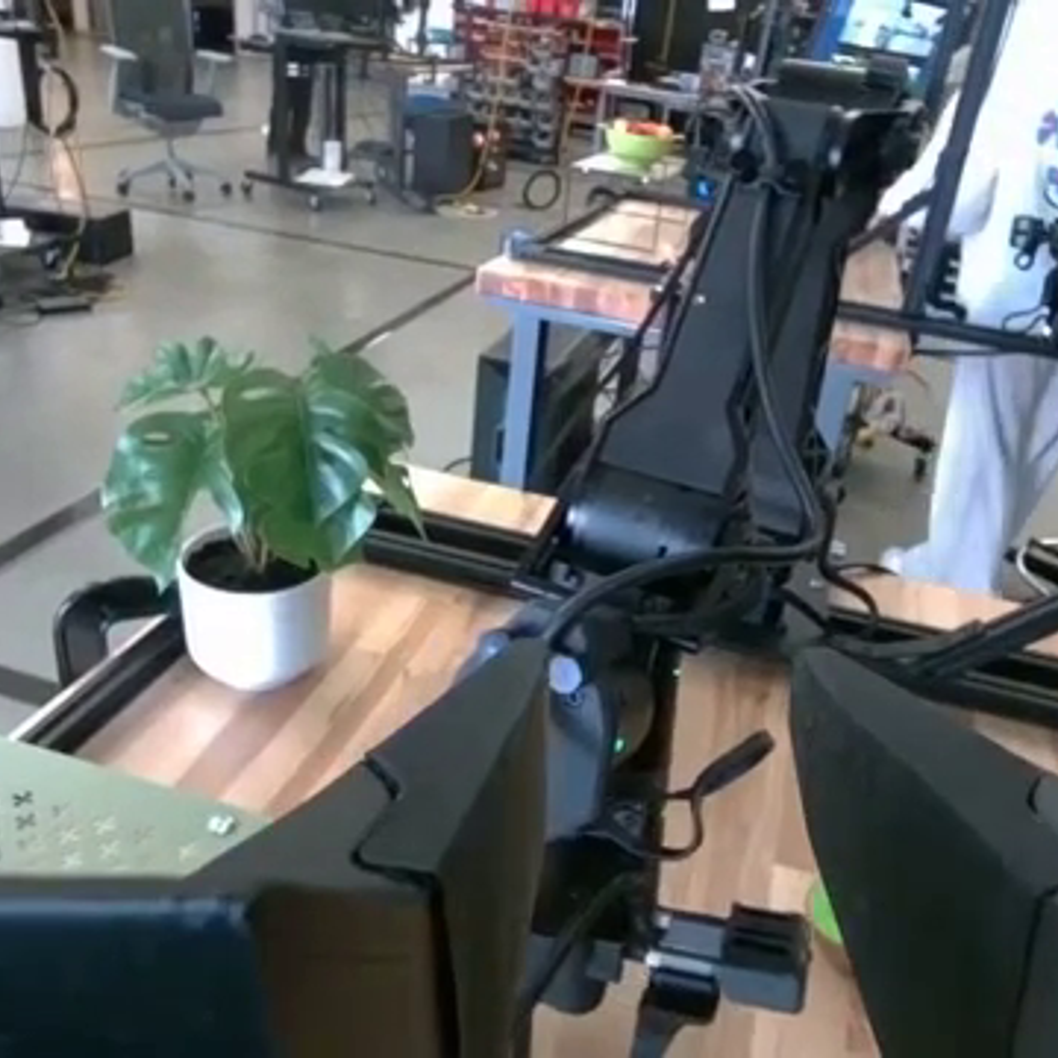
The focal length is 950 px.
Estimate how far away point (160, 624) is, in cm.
64.0
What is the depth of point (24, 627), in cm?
205.2
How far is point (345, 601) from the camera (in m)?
0.729
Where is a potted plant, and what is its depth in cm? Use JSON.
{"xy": [268, 442], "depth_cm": 50.4}
